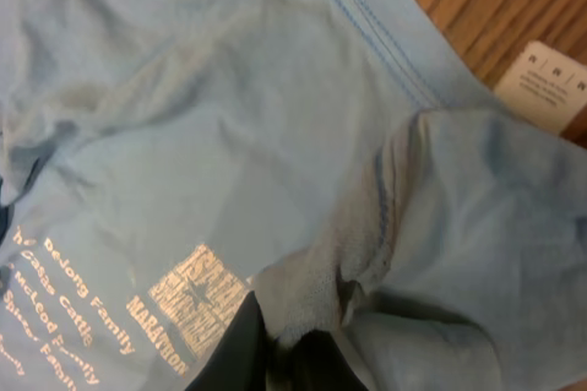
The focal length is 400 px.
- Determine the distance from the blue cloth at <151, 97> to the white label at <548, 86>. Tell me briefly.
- My estimate is 0.163m.
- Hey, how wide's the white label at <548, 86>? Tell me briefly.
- I'd estimate 0.026m.
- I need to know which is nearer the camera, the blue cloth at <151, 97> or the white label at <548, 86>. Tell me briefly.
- The white label, it seems.
